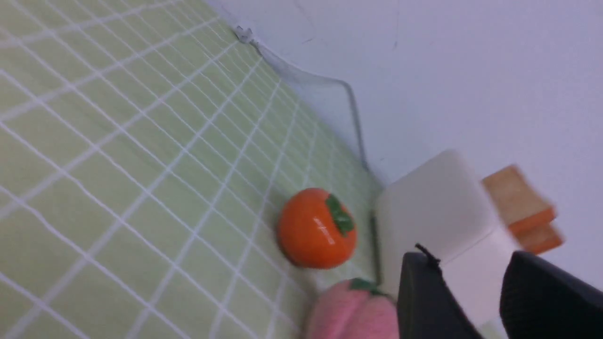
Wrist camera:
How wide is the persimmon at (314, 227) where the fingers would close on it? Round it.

~0.07 m

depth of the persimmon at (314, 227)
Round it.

~0.38 m

